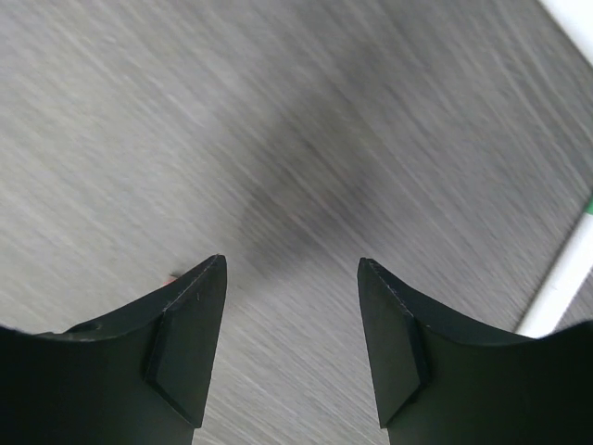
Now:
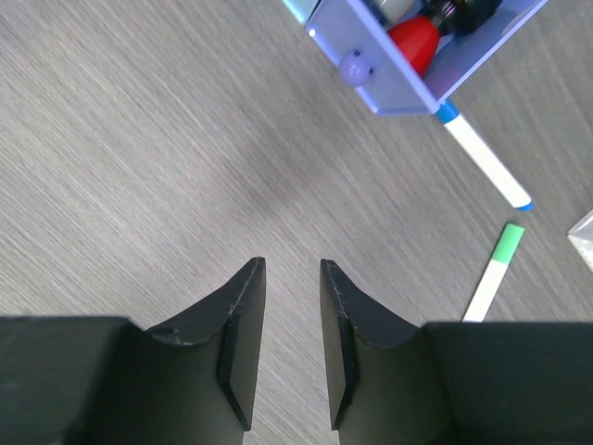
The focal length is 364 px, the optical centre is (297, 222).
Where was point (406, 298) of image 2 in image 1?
[440, 277]
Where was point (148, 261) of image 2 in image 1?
[43, 233]
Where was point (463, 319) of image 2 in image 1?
[533, 306]
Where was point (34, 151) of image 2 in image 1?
out of view
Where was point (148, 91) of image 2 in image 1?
out of view
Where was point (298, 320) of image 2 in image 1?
[276, 310]
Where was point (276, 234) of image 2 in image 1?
[228, 184]
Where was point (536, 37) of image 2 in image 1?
out of view
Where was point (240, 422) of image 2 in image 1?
on the gripper
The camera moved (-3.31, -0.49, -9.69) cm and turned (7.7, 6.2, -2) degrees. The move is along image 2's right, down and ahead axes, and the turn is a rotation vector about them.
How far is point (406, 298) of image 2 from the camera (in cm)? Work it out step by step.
In image 1: (440, 277)
Lens distortion: small
With the camera's turn undone = (440, 277) rotated by (-7.7, -6.2, 2) degrees = (397, 330)
Shift in y = 330 − 298 = 32 px
Pixels from centre = 330 − 222 = 108 px
Depth = (focal length × move down − pixels from centre × move ahead) / shift = (364 × (-0.49) − 108 × (-9.69)) / 32 = (-178.36 − (-1046.52)) / 32 = 868.16 / 32 = 27.1 cm
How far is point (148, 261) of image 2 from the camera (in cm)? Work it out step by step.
In image 1: (43, 233)
Lens distortion: small
With the camera's turn undone = (43, 233) rotated by (-7.7, -6.2, 2) degrees = (-26, 275)
Shift in x = -26 − 148 = -174 px
Pixels from centre = -26 − 297 = -323 px
Depth = (focal length × move right − pixels from centre × move ahead) / shift = (364 × (-3.31) − (-323) × (-9.69)) / (-174) = (-1204.84 − 3129.87) / (-174) = -4334.71 / (-174) = 24.9 cm
